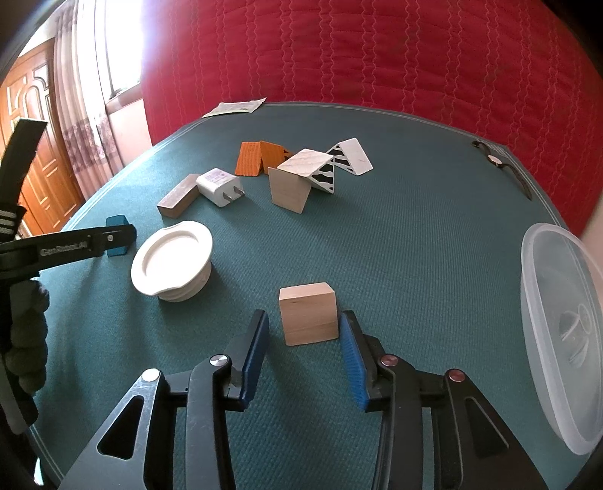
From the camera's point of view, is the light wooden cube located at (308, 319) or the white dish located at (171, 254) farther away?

The white dish.

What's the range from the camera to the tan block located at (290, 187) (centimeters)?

Roughly 17 cm.

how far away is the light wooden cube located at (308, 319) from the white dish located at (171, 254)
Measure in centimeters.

Roughly 10 cm.

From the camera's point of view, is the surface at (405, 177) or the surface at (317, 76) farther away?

The surface at (317, 76).

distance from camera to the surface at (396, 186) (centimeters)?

Roughly 22 cm.

